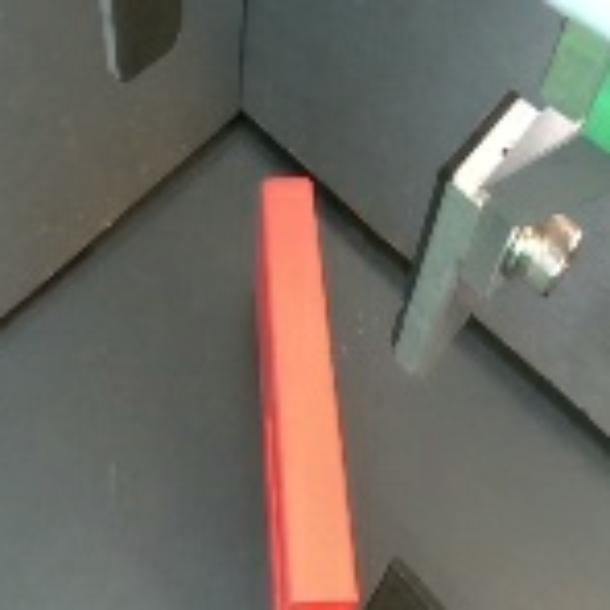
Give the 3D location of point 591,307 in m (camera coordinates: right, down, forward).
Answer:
(0.136, 0.001, 0.327)

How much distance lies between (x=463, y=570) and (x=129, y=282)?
0.656ft

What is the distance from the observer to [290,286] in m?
0.278

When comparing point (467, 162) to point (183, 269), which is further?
point (183, 269)

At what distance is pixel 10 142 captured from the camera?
12.53 inches

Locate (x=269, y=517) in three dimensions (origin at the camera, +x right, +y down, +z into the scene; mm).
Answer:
(-16, 71, 288)

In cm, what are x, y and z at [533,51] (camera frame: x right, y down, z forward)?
(11.4, -9.6, 34.0)

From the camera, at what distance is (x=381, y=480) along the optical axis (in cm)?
31.1

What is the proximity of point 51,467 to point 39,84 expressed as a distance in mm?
151

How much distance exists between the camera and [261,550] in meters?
0.289

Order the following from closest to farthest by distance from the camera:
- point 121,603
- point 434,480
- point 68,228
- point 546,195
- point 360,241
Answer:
point 546,195 → point 121,603 → point 434,480 → point 68,228 → point 360,241

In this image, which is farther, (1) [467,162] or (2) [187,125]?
(2) [187,125]

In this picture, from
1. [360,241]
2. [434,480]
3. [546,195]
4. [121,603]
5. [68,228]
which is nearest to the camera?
[546,195]

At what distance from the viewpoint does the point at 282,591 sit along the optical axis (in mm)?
245

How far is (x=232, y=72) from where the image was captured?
0.403 metres

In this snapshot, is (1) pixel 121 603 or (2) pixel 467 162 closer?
(2) pixel 467 162

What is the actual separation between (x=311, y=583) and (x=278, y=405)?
5.3 centimetres

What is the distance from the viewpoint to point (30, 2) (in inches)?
12.65

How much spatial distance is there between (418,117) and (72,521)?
0.238 metres

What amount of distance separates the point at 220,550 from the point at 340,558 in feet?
0.263

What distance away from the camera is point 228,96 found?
0.401 metres

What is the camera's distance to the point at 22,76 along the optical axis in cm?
32.0

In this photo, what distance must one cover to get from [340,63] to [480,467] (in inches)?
7.31
